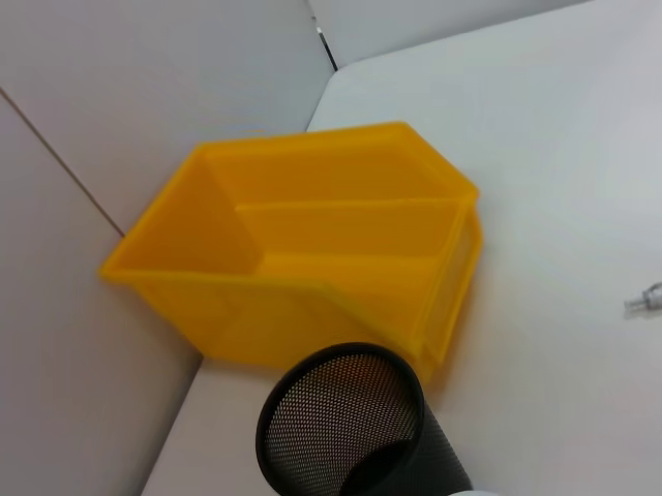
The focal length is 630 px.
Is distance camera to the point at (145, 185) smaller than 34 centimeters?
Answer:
No.
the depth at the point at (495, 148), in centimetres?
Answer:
54.9 centimeters.
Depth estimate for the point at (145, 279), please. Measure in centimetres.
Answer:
41.1 centimeters.
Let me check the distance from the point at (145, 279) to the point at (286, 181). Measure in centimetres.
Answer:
13.5 centimeters.
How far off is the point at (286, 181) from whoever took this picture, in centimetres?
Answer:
48.4 centimeters.
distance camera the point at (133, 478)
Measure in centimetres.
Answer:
45.1 centimeters.
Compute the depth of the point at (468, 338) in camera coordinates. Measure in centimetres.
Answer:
42.2 centimeters.
